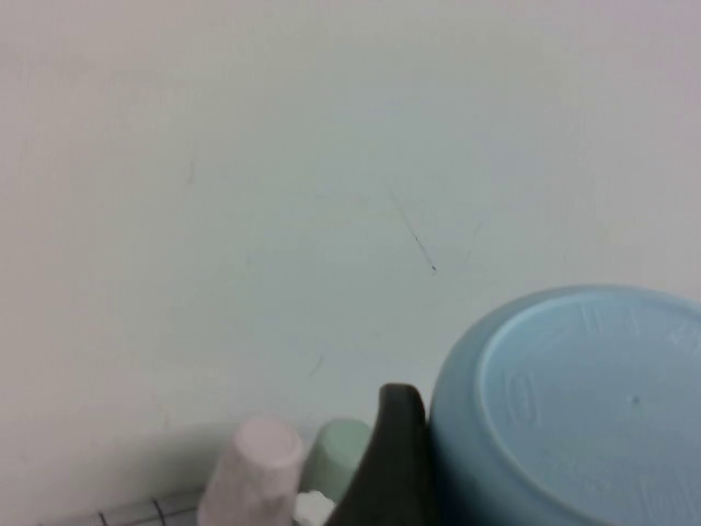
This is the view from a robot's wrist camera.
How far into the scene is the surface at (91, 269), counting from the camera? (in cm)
48.5cm
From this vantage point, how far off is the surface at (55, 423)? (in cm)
53.5cm
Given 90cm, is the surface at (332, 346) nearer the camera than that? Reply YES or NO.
YES
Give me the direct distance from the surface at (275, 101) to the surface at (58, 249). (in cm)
18.5cm
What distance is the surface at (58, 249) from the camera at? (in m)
0.464m
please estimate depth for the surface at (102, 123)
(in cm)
43.7cm
